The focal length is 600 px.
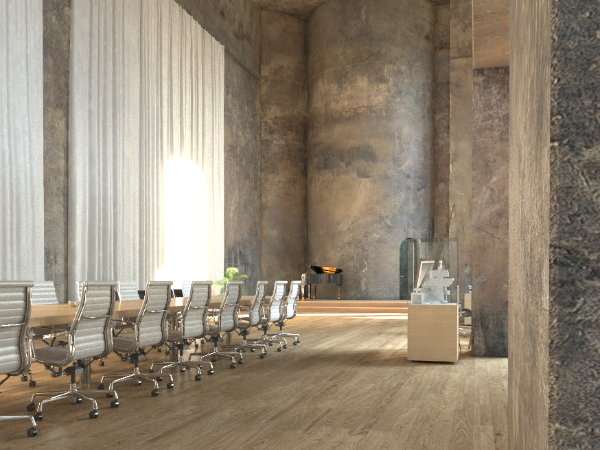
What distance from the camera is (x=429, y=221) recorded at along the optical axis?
2315 centimetres

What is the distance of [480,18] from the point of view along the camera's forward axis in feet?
22.5

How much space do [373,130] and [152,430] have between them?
64.2 feet

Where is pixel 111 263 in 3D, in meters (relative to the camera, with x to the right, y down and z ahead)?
(-4.27, 0.88, 13.53)

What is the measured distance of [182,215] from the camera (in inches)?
667

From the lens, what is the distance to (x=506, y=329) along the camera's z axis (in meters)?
8.01

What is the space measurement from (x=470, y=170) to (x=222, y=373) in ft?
34.2

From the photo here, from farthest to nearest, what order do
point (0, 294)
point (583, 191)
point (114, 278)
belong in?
point (114, 278) → point (0, 294) → point (583, 191)

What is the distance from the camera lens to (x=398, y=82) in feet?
74.8

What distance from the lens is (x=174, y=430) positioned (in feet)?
13.0

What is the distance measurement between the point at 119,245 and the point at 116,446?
427 inches

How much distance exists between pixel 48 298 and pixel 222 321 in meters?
1.99

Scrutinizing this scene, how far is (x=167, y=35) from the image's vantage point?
656 inches

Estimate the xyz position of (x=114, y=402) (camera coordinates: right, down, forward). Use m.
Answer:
(-1.49, 1.42, 4.67)

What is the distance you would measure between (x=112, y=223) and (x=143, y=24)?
17.1 feet

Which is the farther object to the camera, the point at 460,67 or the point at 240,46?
the point at 240,46

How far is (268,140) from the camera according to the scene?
24047 mm

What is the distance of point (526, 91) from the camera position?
1215 mm

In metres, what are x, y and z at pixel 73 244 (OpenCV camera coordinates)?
(-4.67, 0.40, 12.31)

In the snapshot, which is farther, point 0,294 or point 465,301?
point 465,301

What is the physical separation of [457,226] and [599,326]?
14.7 meters

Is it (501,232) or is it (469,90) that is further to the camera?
(469,90)

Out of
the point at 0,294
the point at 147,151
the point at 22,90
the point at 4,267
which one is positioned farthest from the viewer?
the point at 147,151
